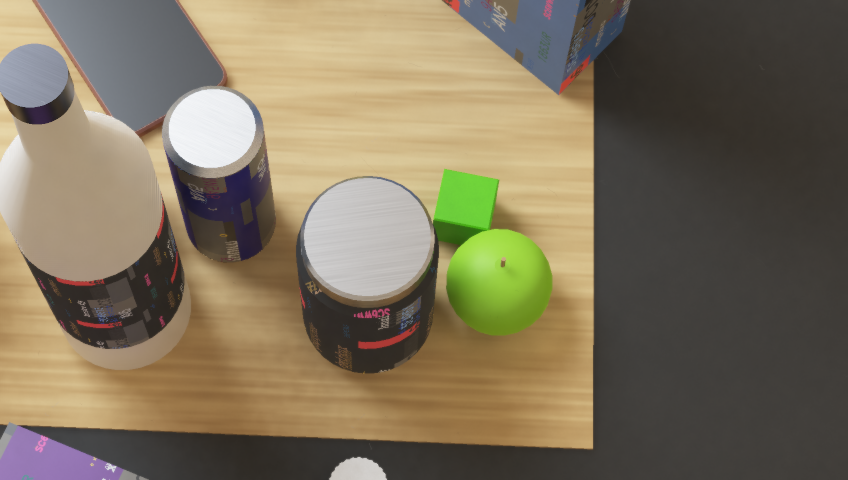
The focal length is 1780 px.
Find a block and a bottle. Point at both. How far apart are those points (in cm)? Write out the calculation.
Block: pixel (464, 206), depth ~ 102.4 cm
Bottle: pixel (89, 218), depth ~ 83.0 cm
Offset across the image ~ 17.9 cm
Depth offset = 102.4 - 83.0 = 19.4 cm
Distance = sqrt(offset across the image**2 + depth offset**2) = sqrt(17.9**2 + 19.4**2) = 26.4 cm
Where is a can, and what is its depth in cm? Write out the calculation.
Position in the image: (220, 172)
Edge pixels: (173, 182), (268, 166)
Apparent size = sqrt((268 - 173)**2 + (182 - 166)**2) = 96 px
Actual size ~ 5.1 cm
Distance from the camera = focal length * actual size / apparent size = 1780 * 5.1 / 96 = 94.6 cm
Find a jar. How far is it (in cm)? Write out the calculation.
Position in the image: (367, 274)
Edge pixels: (298, 275), (436, 275)
Apparent size = 436 - 298 = 138 px
Actual size ~ 7.2 cm
Distance from the camera = focal length * actual size / apparent size = 1780 * 7.2 / 138 = 92.9 cm
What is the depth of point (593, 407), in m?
1.019
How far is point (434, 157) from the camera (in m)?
1.070
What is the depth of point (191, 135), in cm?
92.5
